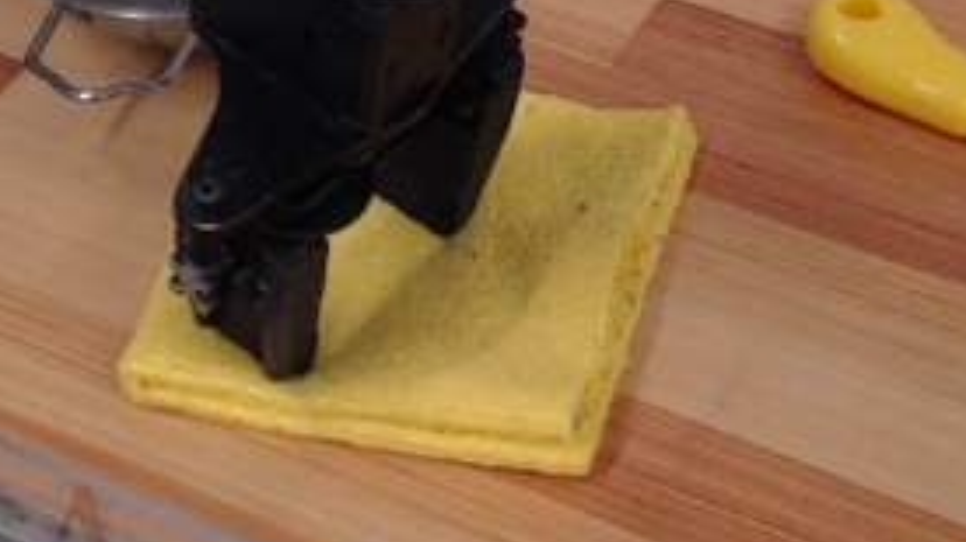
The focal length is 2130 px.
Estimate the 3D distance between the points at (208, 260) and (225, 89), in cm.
3.4
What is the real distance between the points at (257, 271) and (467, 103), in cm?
6.5
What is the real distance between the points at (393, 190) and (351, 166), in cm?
5.8
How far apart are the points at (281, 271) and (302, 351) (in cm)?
3.3
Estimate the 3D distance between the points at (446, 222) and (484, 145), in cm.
3.1
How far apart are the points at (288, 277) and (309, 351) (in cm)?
3.4
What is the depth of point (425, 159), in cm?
46.9
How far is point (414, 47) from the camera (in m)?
0.40
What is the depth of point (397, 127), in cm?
41.2
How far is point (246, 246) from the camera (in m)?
0.40
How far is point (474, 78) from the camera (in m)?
0.45
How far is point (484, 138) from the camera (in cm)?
45.2
